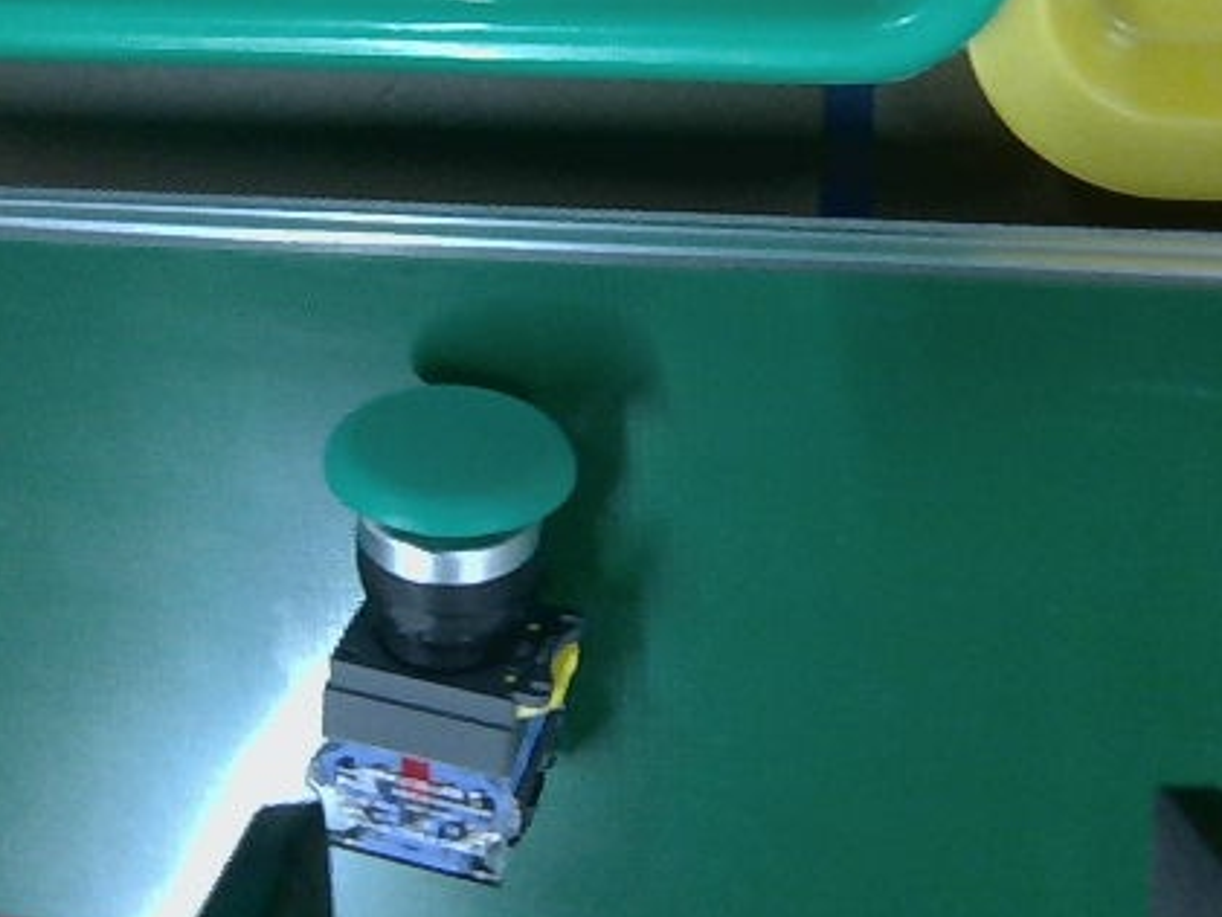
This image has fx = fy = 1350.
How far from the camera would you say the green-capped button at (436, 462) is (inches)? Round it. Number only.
8
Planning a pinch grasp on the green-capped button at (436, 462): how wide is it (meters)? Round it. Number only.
0.04
